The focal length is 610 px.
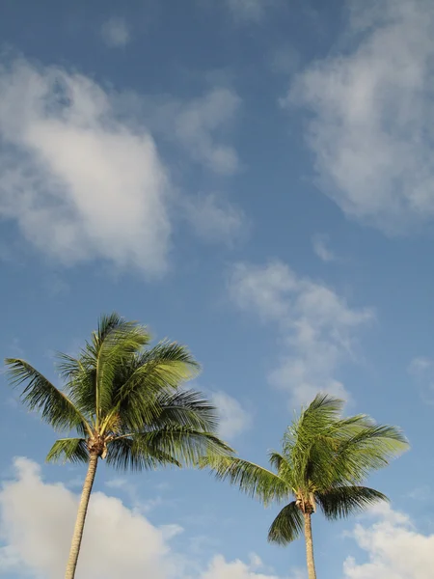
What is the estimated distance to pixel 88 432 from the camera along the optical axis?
61.4ft

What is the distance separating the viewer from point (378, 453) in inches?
806

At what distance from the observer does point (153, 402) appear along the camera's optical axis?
19188mm

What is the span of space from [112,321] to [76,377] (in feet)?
6.86

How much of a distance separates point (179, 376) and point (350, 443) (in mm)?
6370

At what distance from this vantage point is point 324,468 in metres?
20.9

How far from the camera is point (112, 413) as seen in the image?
18.7 m

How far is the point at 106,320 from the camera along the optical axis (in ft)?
64.4

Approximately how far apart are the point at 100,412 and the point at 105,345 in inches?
80.6

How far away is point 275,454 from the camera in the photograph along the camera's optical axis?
2280 cm

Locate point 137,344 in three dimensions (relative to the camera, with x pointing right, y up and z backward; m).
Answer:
(-2.49, -1.74, -19.23)

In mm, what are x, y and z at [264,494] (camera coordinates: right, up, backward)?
(1734, -7445, -22297)

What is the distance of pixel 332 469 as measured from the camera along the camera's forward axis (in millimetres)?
20719

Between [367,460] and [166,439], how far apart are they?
687 centimetres

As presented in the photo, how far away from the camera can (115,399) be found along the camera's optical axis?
62.3ft

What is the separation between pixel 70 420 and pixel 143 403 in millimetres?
2322

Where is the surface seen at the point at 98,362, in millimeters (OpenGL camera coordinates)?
(-3651, -2250, -18969)

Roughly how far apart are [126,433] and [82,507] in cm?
262
